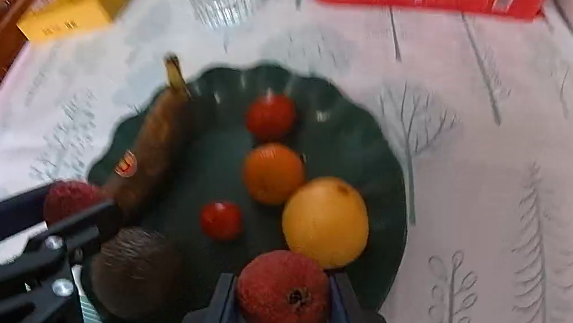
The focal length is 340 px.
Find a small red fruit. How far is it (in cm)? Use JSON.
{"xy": [282, 287], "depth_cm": 10.4}
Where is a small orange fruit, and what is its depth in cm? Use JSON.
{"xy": [273, 168], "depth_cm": 21.0}
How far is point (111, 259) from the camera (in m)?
0.18
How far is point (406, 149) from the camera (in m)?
0.25
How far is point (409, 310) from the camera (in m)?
0.20
